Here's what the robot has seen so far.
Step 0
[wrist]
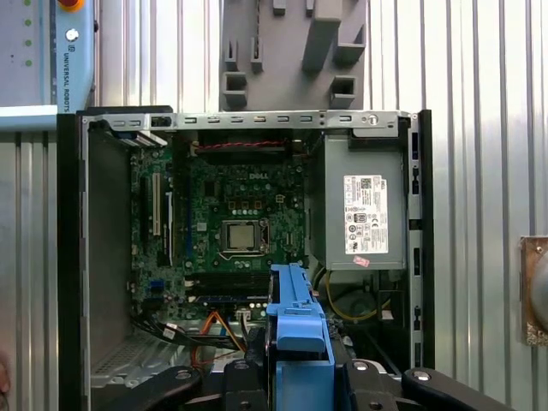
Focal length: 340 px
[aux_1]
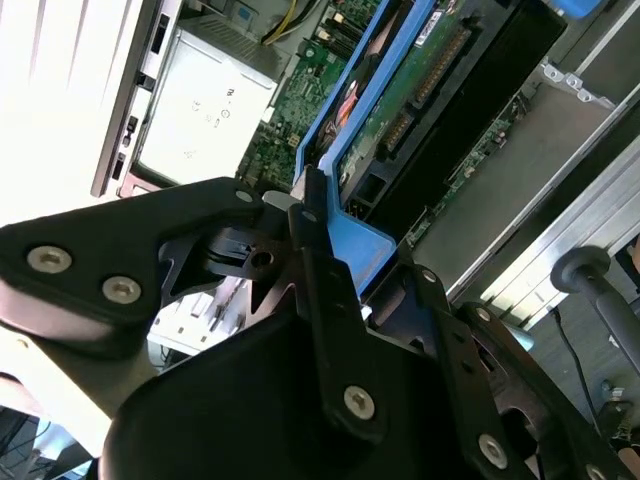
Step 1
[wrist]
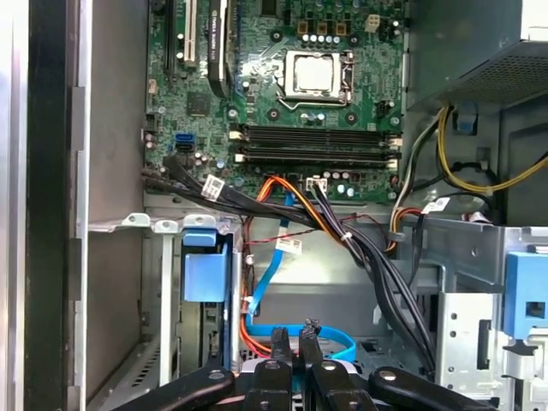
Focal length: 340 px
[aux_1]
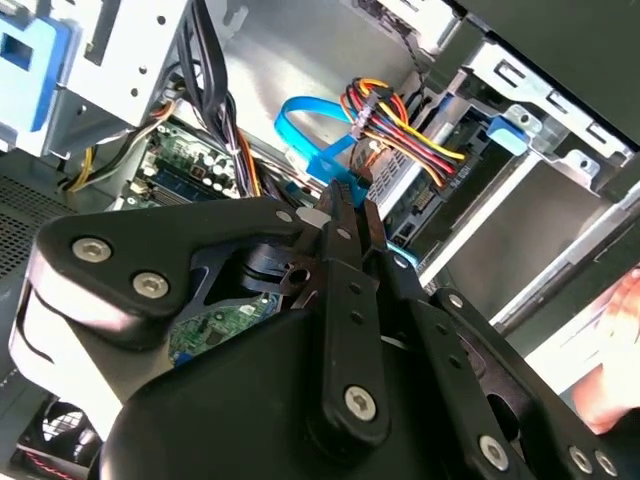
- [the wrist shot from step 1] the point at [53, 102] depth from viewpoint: 6.3 in
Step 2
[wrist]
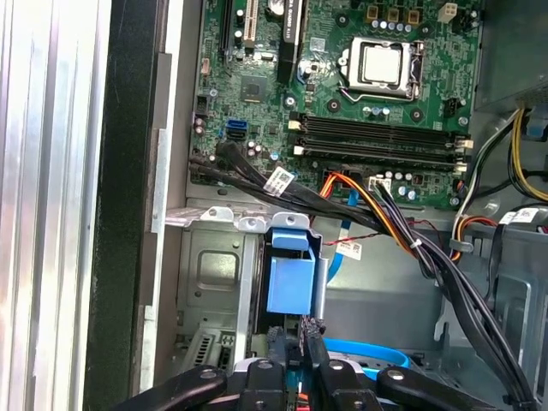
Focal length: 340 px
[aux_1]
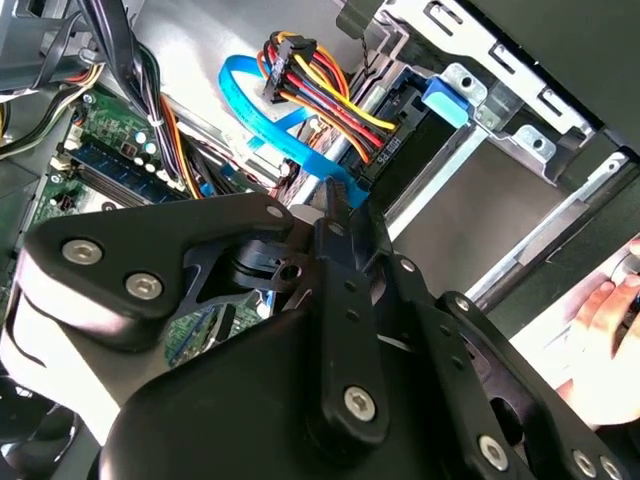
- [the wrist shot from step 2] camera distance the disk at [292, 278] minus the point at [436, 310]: -6.6 in
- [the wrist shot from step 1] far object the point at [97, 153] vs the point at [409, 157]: the point at [409, 157]
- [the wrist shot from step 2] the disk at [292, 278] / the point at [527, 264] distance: 6.9 in
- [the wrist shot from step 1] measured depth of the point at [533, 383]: 7.5 in
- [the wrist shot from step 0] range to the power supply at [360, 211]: 13.2 in
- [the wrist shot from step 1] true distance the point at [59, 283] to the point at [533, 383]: 10.3 in
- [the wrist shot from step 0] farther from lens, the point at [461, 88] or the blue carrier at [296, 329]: the point at [461, 88]
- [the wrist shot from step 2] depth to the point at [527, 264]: 8.9 in
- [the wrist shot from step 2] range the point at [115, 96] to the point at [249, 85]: 6.8 in
